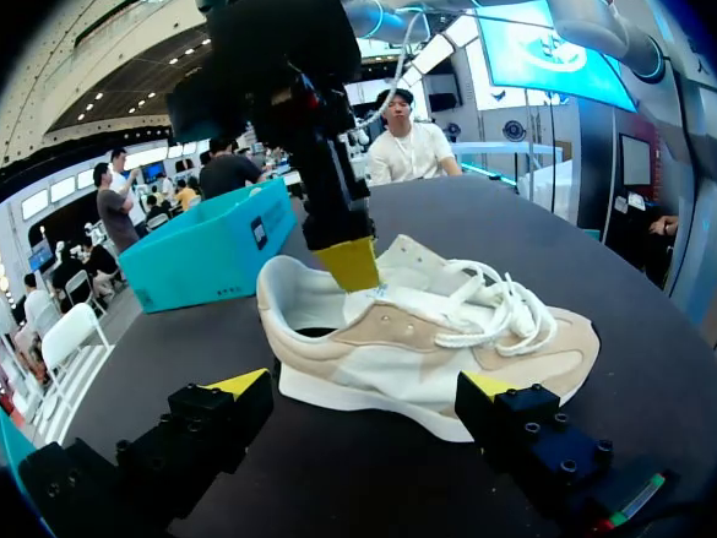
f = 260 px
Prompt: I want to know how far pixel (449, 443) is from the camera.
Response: about 15.3 cm

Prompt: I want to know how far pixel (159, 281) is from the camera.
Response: about 37.9 cm

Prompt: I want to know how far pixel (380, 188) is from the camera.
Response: about 90.0 cm

